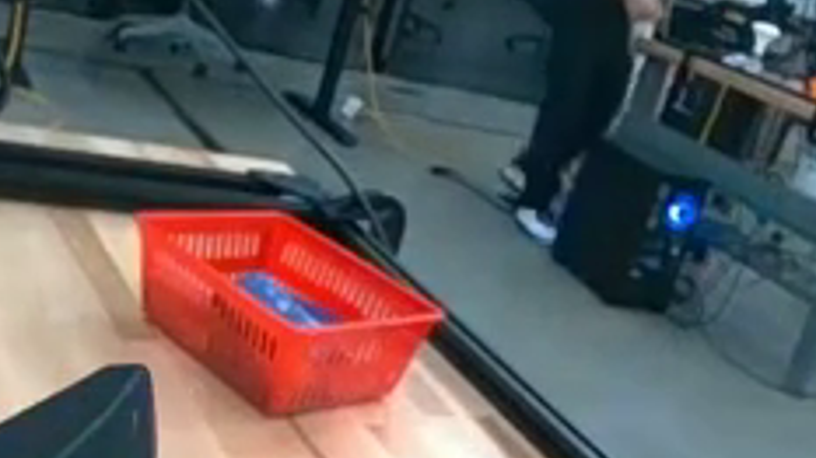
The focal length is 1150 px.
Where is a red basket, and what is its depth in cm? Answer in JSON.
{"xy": [295, 365], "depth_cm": 57.7}
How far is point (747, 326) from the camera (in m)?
3.78
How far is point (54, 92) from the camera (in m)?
3.88
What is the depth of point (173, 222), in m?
0.67
